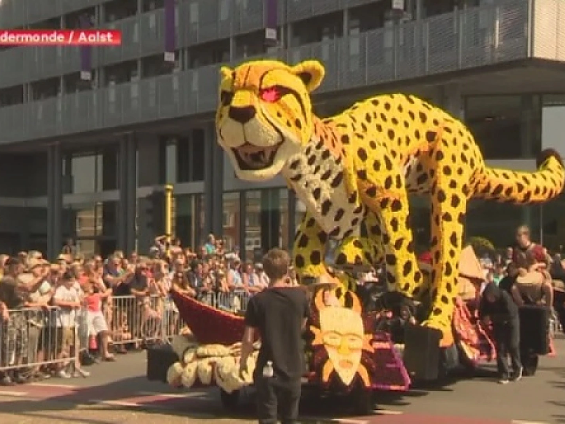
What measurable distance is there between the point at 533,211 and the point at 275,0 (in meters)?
10.2

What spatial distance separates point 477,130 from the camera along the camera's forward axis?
112 ft

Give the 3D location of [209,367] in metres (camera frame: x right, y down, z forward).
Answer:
(-0.79, 1.67, 12.73)

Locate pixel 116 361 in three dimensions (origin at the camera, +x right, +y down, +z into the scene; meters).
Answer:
(-2.76, 2.48, 19.63)

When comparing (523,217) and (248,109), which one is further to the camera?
(523,217)

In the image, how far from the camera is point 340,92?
110 feet

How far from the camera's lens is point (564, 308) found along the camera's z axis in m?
17.5

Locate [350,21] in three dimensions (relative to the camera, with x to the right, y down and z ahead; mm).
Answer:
(2016, -5644, 35227)

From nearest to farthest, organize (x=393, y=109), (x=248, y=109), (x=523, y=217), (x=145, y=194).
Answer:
1. (x=248, y=109)
2. (x=393, y=109)
3. (x=523, y=217)
4. (x=145, y=194)

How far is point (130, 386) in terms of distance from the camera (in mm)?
16042

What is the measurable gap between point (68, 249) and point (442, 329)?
1582 cm

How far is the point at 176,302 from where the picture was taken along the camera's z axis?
43.7 ft

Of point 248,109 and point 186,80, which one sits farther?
point 186,80

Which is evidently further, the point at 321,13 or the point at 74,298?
the point at 321,13

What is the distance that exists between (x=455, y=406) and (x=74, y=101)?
3185cm

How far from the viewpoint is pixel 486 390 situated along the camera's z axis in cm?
1553

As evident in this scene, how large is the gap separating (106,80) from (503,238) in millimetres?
17642

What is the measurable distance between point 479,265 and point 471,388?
1912 mm

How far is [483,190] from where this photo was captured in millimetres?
16350

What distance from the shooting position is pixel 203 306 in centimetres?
1310

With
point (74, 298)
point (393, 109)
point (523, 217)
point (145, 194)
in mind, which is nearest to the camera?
point (393, 109)

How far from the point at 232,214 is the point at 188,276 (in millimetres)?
16508

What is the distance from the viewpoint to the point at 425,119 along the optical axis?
14.9m
